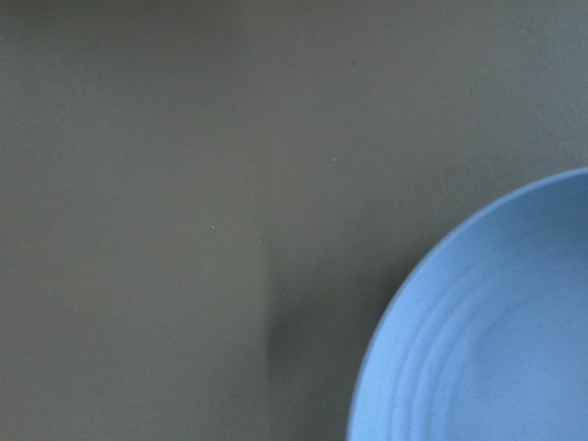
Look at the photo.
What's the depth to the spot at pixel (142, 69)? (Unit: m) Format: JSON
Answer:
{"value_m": 0.201}
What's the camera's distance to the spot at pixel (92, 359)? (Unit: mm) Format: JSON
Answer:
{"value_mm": 190}
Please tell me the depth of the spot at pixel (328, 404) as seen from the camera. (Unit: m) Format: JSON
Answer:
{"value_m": 0.185}
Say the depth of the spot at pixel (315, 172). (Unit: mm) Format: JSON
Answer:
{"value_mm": 194}
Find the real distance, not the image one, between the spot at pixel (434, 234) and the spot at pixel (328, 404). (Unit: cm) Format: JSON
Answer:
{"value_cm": 8.8}
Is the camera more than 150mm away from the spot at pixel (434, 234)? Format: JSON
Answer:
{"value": true}
